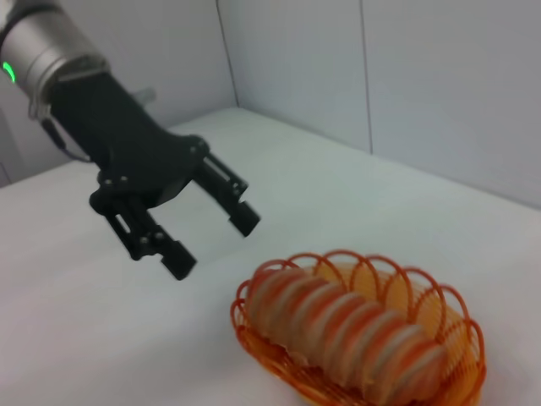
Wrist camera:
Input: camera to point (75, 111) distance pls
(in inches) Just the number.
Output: 12.8
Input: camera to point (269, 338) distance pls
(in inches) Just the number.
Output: 14.7
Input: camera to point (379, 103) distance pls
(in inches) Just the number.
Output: 25.7
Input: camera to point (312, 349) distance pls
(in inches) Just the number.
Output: 13.5
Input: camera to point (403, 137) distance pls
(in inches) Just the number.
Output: 25.3
